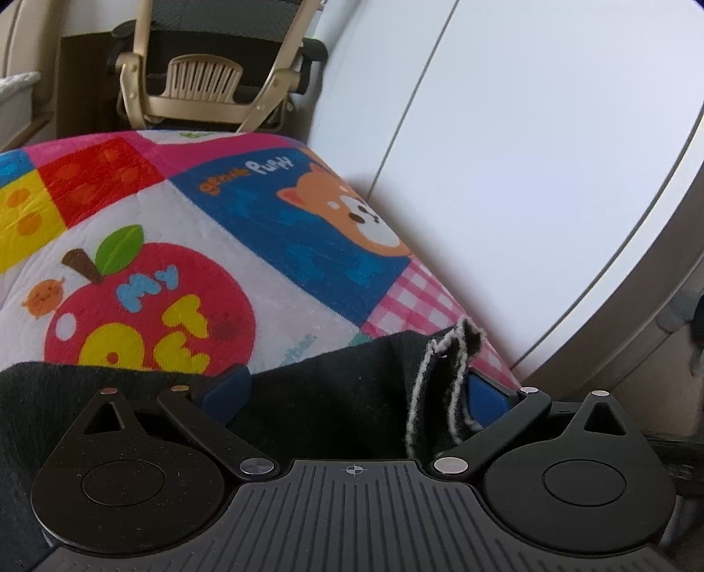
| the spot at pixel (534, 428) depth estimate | 7 centimeters |
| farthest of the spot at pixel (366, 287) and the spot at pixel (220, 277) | the spot at pixel (366, 287) |
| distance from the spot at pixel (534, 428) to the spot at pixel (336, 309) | 15 centimeters |
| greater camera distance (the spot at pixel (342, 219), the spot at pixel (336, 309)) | the spot at pixel (342, 219) |
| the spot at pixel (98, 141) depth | 21 centimeters |
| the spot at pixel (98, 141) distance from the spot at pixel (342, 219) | 25 centimeters |
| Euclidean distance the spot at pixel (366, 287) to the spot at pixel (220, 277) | 10 centimeters |
